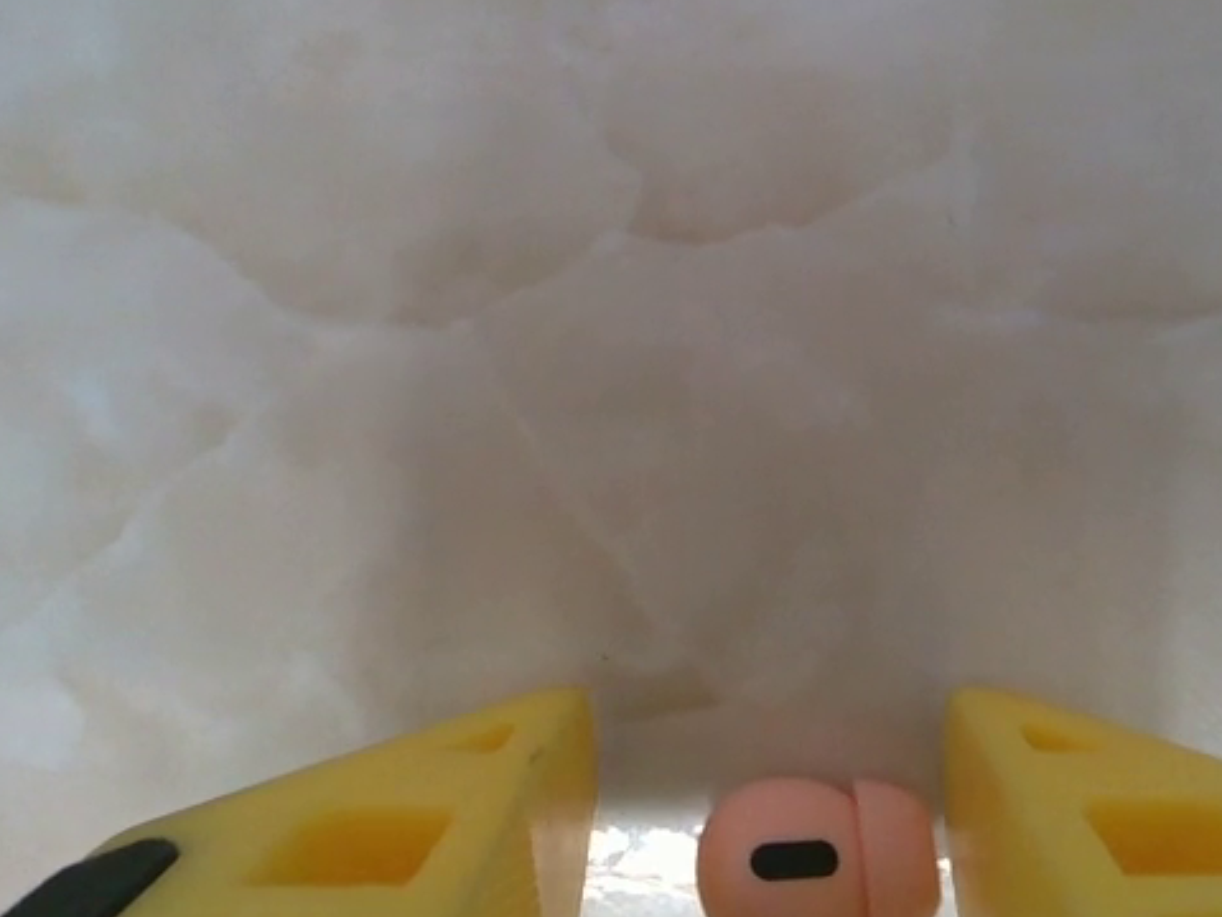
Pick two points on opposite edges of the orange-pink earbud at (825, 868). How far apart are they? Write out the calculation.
Real size ≈ 2.1 cm
Endpoints: (698, 868), (935, 868)
Apparent size = 935 - 698 = 237 px
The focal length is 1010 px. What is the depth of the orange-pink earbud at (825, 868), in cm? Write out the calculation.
Distance from the camera = focal length * real size / apparent size = 1010 * 2.1 / 237 = 8.9 cm
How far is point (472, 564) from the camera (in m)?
0.094
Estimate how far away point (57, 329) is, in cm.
9.4
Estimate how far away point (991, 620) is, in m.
0.092
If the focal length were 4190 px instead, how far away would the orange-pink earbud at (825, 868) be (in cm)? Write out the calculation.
Distance from the camera = focal length * real size / apparent size = 4190 * 2.1 / 237 = 37.1 cm
